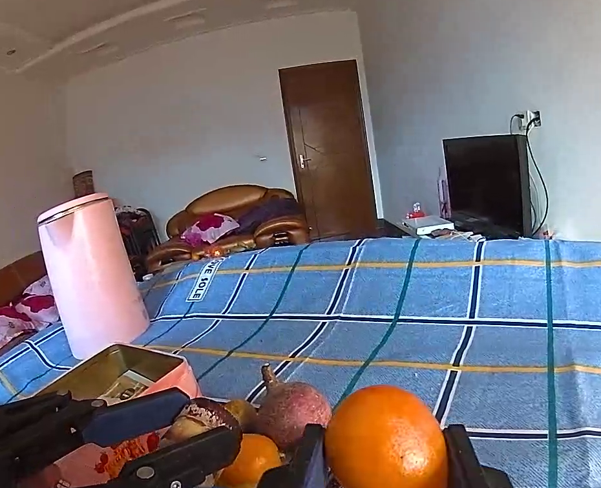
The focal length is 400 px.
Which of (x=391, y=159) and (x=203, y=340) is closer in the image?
(x=203, y=340)

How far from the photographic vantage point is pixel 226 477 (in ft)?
0.67

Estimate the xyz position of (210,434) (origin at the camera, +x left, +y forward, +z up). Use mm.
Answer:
(40, 146, -75)

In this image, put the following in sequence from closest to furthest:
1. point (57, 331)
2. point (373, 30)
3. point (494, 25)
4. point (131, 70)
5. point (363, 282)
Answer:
point (363, 282) → point (57, 331) → point (494, 25) → point (373, 30) → point (131, 70)

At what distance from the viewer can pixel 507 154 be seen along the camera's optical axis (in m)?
1.48

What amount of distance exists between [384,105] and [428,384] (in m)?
3.90

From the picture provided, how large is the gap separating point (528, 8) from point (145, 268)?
361.8 centimetres

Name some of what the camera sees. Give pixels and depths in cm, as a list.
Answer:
- purple round fruit (291, 405): 22.9 cm
- pink kettle (90, 276): 49.8 cm

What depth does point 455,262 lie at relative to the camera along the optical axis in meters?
0.42

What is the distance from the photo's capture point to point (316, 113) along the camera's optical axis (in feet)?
14.58

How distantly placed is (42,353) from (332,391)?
504 millimetres

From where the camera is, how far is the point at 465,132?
2.20 metres

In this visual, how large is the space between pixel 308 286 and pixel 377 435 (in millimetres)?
396

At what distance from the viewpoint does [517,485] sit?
15.8 cm

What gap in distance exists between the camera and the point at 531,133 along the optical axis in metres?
1.52

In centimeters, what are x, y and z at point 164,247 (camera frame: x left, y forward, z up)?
(131.2, 368.6, 1.8)

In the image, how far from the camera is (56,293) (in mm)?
503

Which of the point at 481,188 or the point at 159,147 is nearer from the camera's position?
the point at 481,188
